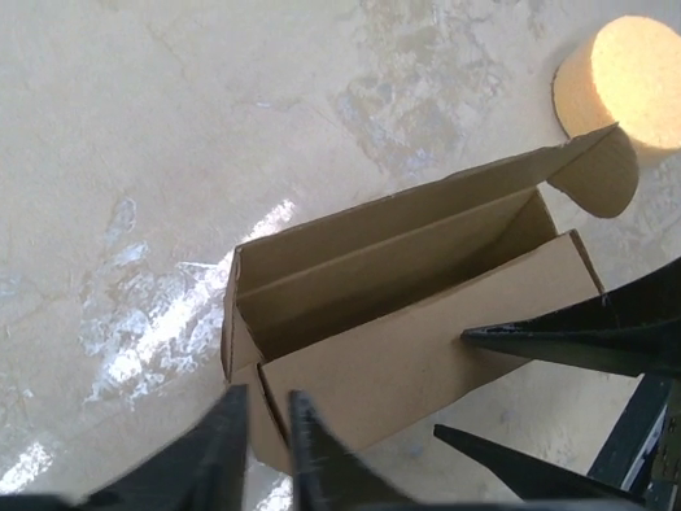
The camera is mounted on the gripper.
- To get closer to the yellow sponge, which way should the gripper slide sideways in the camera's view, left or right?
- Right
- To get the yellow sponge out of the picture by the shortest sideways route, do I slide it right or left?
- Right
